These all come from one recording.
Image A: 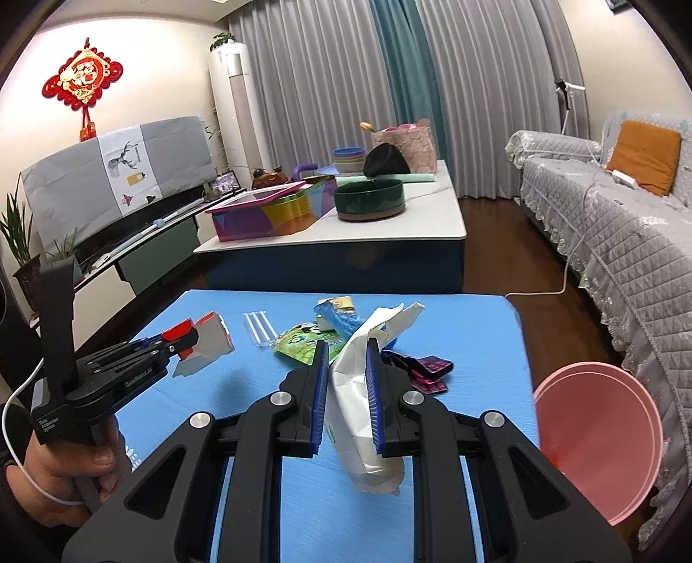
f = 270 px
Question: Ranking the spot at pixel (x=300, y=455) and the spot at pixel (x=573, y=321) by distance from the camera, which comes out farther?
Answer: The spot at pixel (x=573, y=321)

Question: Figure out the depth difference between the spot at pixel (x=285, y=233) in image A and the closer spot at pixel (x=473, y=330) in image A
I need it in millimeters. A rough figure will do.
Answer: 169 mm

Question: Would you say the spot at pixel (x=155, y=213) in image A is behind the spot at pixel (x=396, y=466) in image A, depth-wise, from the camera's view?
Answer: Yes

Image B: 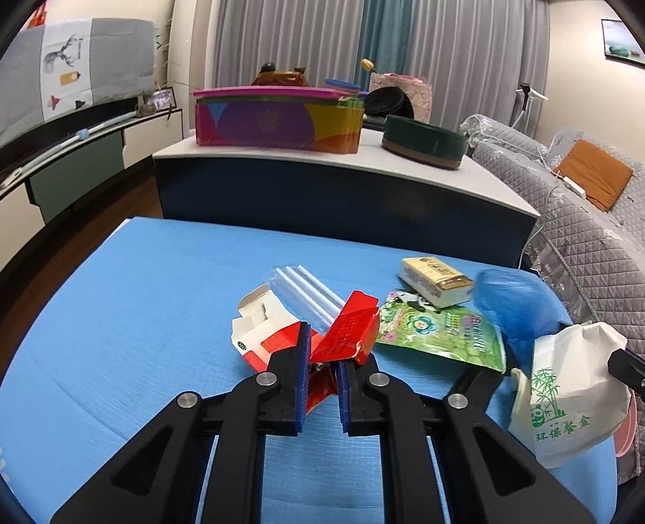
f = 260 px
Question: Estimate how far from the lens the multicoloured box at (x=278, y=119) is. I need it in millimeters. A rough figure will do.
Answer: 288 mm

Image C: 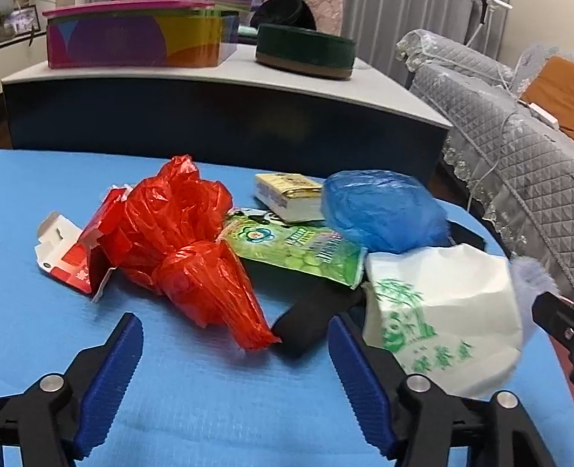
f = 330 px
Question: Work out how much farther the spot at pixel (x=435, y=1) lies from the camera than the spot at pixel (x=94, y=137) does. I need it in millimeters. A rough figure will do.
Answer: 1323 mm

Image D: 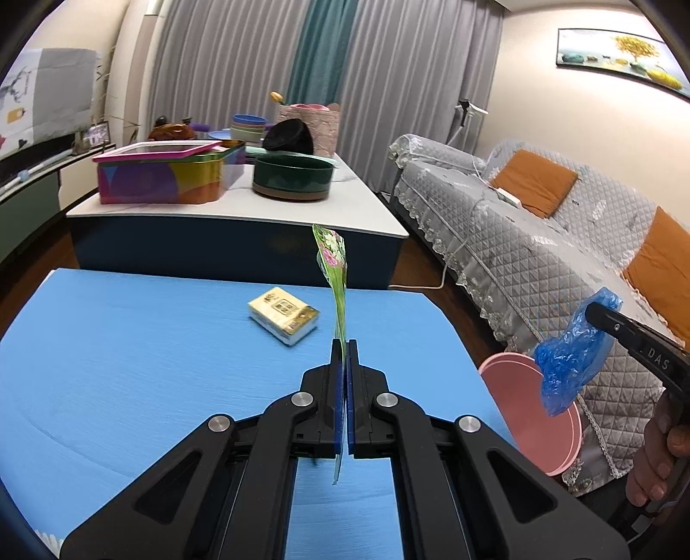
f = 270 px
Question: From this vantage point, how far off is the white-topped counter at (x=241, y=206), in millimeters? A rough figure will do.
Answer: 355 mm

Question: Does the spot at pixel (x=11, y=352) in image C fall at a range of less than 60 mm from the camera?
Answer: No

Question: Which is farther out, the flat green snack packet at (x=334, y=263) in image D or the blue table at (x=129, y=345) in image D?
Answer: The blue table

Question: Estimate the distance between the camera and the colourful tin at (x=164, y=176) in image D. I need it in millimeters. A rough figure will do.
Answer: 298 mm

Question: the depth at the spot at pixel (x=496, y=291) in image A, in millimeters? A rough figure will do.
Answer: 887 mm

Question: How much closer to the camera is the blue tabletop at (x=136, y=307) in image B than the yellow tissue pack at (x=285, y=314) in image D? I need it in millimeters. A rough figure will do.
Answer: 92 mm

